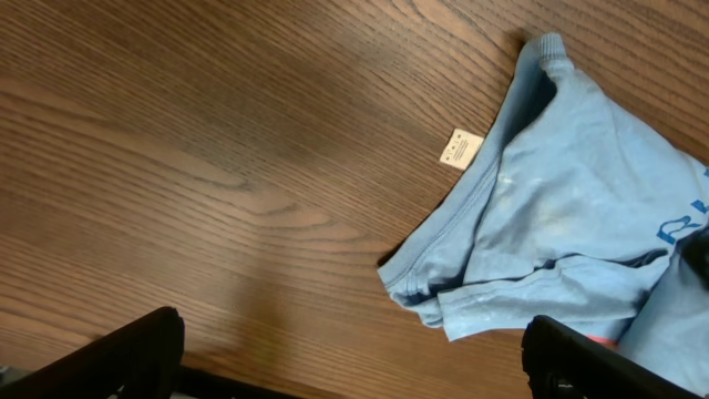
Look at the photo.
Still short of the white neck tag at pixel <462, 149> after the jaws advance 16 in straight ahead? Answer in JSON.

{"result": false}

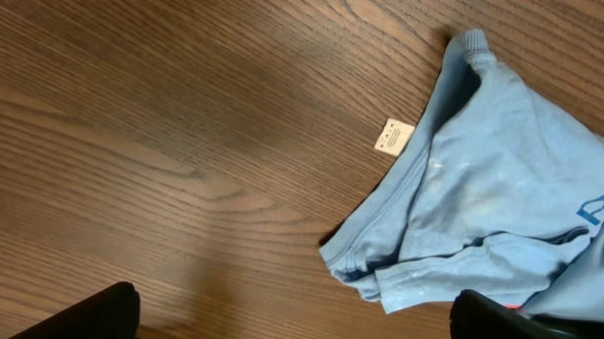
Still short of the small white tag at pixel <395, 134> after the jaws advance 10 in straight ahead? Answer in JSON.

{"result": false}

